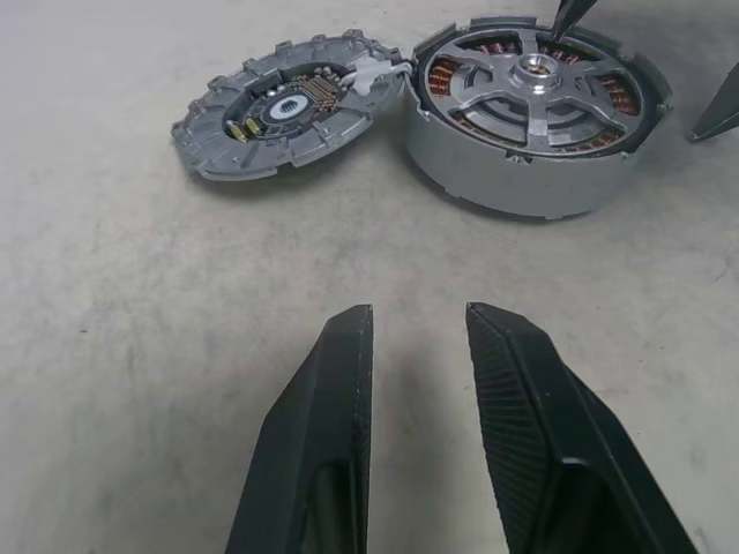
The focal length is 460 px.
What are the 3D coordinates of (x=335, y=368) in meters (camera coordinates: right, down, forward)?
(-0.005, 0.014, 0.071)

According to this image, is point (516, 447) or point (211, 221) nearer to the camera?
point (516, 447)

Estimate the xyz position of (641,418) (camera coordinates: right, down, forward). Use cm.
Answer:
(6.0, 3.1, 10.0)

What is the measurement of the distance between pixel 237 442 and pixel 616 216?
0.124 m

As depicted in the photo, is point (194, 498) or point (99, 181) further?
point (99, 181)

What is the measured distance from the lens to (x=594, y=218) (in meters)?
0.138

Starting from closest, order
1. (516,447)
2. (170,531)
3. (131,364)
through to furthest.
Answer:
(516,447)
(170,531)
(131,364)

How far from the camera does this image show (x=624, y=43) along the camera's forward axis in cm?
19.5

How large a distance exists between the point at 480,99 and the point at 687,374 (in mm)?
94

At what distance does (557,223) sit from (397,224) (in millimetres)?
48

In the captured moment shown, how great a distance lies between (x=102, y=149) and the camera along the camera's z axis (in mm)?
164

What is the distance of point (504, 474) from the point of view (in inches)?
2.78

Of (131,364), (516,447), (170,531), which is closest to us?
(516,447)

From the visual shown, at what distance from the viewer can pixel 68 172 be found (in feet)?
0.512

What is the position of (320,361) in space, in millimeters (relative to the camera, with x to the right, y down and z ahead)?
(-8, 13, 73)

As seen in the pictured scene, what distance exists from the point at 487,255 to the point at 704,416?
0.207ft

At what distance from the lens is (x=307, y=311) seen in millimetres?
120

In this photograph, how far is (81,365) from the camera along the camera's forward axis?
0.366 feet

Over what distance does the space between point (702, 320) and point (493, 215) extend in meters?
0.062

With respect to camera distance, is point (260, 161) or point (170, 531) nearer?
point (170, 531)

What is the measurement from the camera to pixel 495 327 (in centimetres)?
7.7

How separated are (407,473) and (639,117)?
0.121 meters

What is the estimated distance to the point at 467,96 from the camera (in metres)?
0.139
